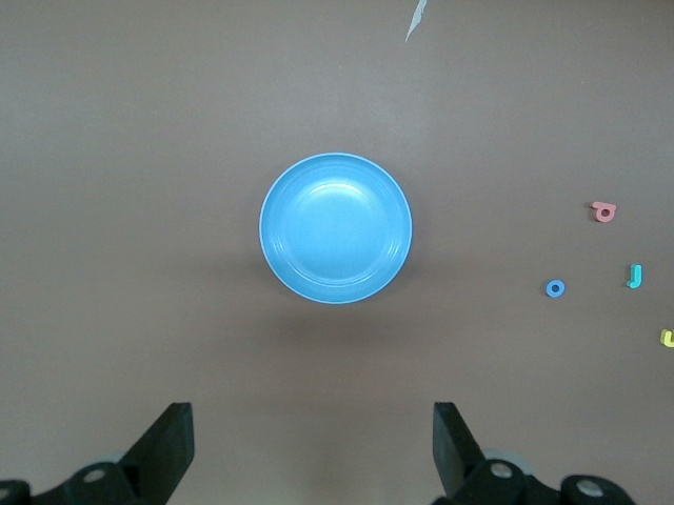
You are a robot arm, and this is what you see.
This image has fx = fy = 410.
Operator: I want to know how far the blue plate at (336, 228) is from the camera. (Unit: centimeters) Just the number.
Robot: 54.5
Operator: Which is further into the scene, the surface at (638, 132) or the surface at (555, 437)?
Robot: surface at (555, 437)
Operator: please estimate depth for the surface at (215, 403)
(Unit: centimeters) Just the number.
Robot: 60.1
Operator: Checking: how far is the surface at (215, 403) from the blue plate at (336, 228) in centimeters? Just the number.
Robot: 31.7
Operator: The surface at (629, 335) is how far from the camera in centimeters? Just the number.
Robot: 57.8
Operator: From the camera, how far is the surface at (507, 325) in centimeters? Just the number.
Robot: 57.6
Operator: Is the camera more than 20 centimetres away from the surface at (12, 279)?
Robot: yep
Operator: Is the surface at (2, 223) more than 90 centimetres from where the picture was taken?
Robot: nope
